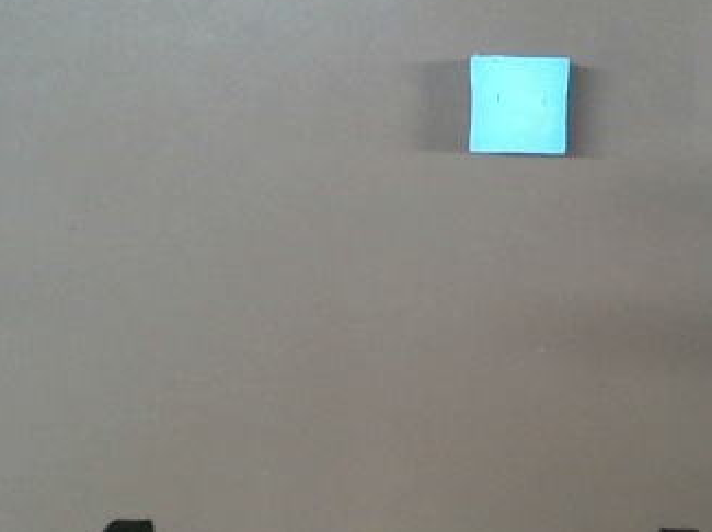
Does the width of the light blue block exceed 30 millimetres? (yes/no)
Yes.
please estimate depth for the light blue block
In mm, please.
528
